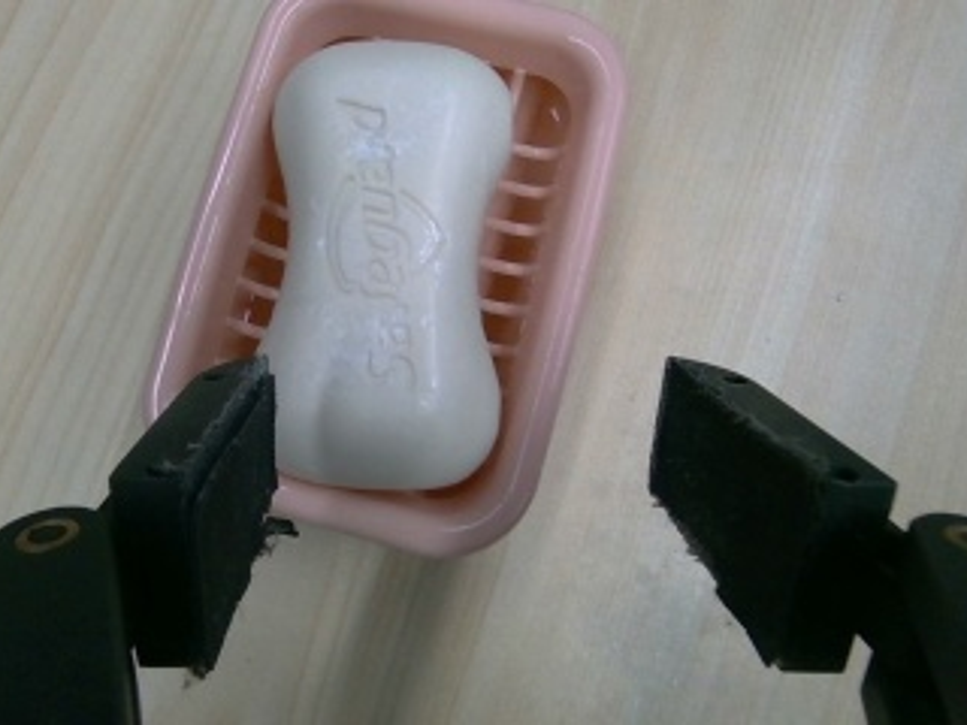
3D dist the pink slatted plastic soap dish near (548,52) to the white soap bar near (391,110): 46 mm
required jaw opening for the white soap bar near (391,110): 36 mm
physical length of the white soap bar near (391,110): 88 mm
farther item, the pink slatted plastic soap dish near (548,52) vs the white soap bar near (391,110): the pink slatted plastic soap dish
